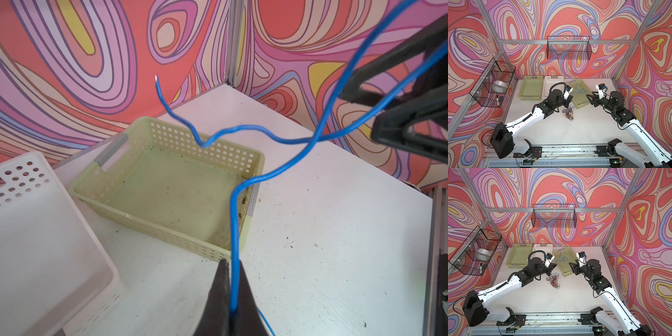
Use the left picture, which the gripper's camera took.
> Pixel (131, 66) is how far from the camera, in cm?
48.1
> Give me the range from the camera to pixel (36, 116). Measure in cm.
39.4
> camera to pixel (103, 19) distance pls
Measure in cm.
39.5
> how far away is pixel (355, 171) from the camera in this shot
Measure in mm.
498
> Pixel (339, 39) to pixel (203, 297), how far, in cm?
62.7
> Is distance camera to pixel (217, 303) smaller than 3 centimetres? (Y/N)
N.
